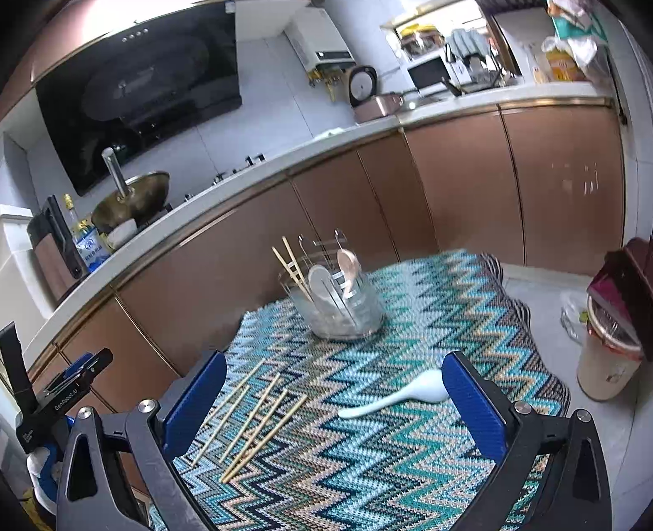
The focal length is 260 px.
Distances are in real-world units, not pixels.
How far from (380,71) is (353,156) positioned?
1059 millimetres

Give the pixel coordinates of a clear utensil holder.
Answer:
[343,302]

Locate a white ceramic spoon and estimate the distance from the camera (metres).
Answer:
[405,394], 0.272 metres

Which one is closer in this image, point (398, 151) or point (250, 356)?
point (250, 356)

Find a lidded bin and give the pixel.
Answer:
[607, 361]

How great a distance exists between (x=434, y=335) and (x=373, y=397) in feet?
0.424

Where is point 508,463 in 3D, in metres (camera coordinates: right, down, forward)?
(0.047, 0.051, 0.038)

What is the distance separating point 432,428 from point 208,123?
54.39 inches

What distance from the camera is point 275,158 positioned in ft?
2.190

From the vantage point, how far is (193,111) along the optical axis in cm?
90.5

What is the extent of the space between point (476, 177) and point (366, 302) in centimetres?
80.1

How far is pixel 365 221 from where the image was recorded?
35.31 inches

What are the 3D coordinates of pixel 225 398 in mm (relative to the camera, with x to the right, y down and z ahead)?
(-193, 248, 410)

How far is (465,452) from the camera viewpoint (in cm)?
18.2

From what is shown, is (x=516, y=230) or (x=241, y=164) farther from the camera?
(x=241, y=164)

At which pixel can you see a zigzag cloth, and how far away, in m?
[412, 473], 0.188 m

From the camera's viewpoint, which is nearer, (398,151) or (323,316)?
(323,316)

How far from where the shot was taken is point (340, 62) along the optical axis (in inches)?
48.70

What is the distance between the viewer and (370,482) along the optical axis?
7.79 inches

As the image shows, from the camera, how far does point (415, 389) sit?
0.879 ft

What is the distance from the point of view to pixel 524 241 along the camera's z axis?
0.803 meters
